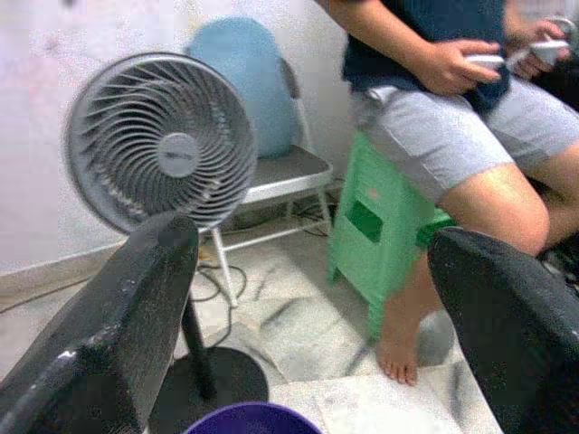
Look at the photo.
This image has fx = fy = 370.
Check which of the spot at (x=457, y=44) and the spot at (x=228, y=339) is farther from the camera. Use a full sentence.
In terms of distance to the camera, between the spot at (x=457, y=44) and the spot at (x=228, y=339) the larger belongs to the spot at (x=228, y=339).
Check which of the spot at (x=94, y=160) and the spot at (x=38, y=85) is farther from the camera. Use a full sentence.
In terms of distance to the camera, between the spot at (x=94, y=160) and the spot at (x=38, y=85) the larger belongs to the spot at (x=38, y=85).
Check which of the spot at (x=496, y=291) and the spot at (x=313, y=397) is farther from the camera. Use a full sentence.
In terms of distance to the camera, between the spot at (x=496, y=291) and the spot at (x=313, y=397) the larger belongs to the spot at (x=313, y=397).
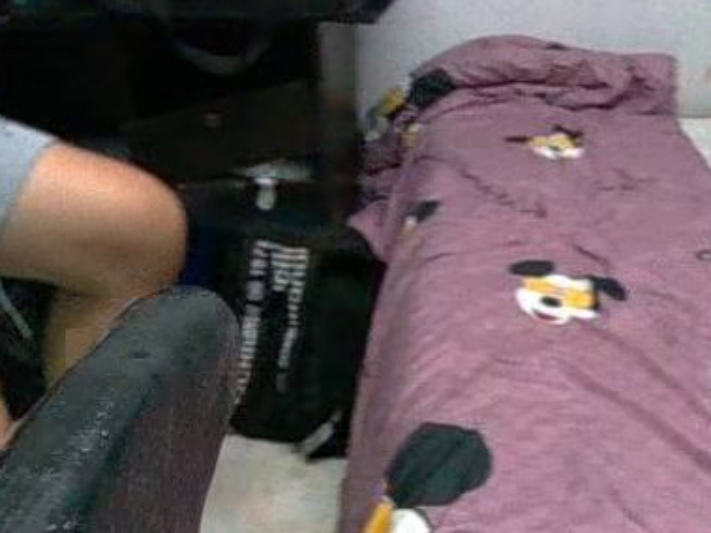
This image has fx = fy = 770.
Check which of the spot at (x=244, y=32) and the spot at (x=561, y=378) is farther from the camera. Use a full sentence.
In terms of distance to the camera, between the spot at (x=244, y=32) and the spot at (x=561, y=378) the larger belongs to the spot at (x=244, y=32).
Check which of the spot at (x=550, y=45) and the spot at (x=284, y=503) is farther from the camera. Use a full sentence.
In terms of distance to the camera, between the spot at (x=550, y=45) and the spot at (x=284, y=503) the larger belongs to the spot at (x=550, y=45).
Check which of the spot at (x=417, y=473) and the spot at (x=205, y=479) is farther from the camera. Use a full sentence.
In terms of distance to the camera, between the spot at (x=417, y=473) and the spot at (x=205, y=479) the larger belongs to the spot at (x=417, y=473).
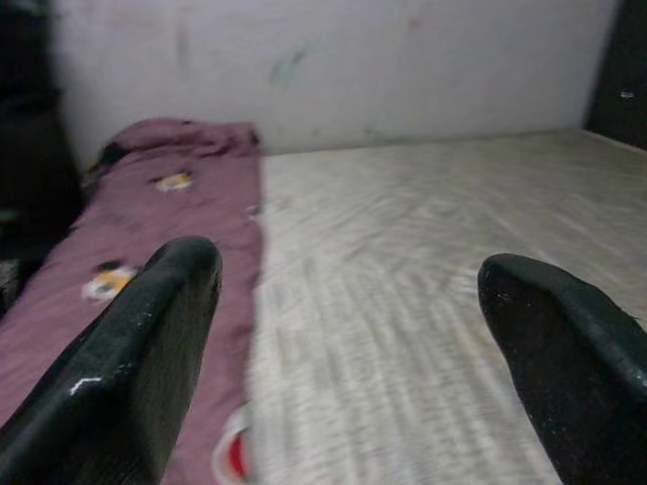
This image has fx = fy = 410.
Check which of the spot at (x=594, y=241) and the spot at (x=565, y=309) is farther from the camera. Use a full sentence.
In terms of distance to the camera, between the spot at (x=594, y=241) and the spot at (x=565, y=309) the larger belongs to the spot at (x=594, y=241).
Check which of the spot at (x=122, y=267) and the spot at (x=501, y=324) is farther from the camera. Use a full sentence.
In terms of distance to the camera, between the spot at (x=122, y=267) and the spot at (x=501, y=324) the larger belongs to the spot at (x=122, y=267).
Check which of the spot at (x=197, y=246) and the spot at (x=605, y=197) is farther from the camera. Use a full sentence.
In terms of distance to the camera, between the spot at (x=197, y=246) and the spot at (x=605, y=197) the larger belongs to the spot at (x=605, y=197).
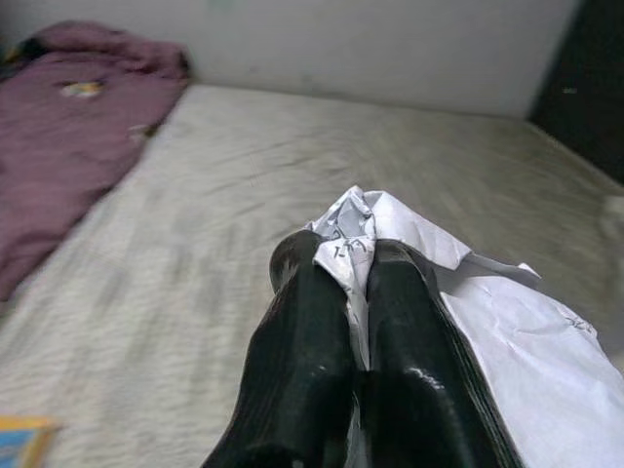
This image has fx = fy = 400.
Check which of the spot at (x=61, y=347) and the spot at (x=286, y=226) is farther from the camera. Use a full sentence.
In terms of distance to the camera, between the spot at (x=61, y=347) and the spot at (x=286, y=226) the larger belongs to the spot at (x=286, y=226).
Check which of the spot at (x=17, y=64) and the spot at (x=186, y=188) is farther from the camera. Use a full sentence.
In terms of distance to the camera, between the spot at (x=17, y=64) and the spot at (x=186, y=188) the larger belongs to the spot at (x=17, y=64).
Check which of the spot at (x=167, y=327) and the spot at (x=57, y=401) is farther from the camera. Use a full sentence.
In terms of distance to the camera, between the spot at (x=167, y=327) and the spot at (x=57, y=401) the larger belongs to the spot at (x=167, y=327).
